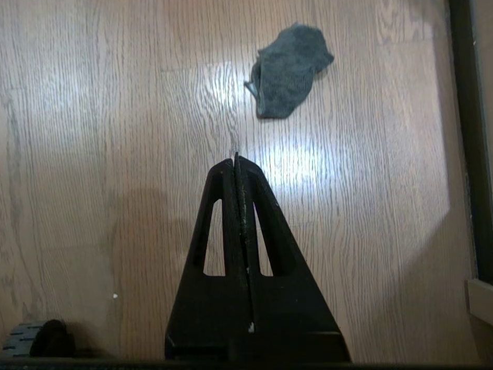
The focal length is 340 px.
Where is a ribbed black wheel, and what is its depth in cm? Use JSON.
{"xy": [40, 339], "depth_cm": 51.6}
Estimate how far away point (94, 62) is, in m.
0.61
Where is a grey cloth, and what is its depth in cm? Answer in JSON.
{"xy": [295, 57], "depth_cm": 53.2}
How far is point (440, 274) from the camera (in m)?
0.58
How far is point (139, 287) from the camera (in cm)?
60.0
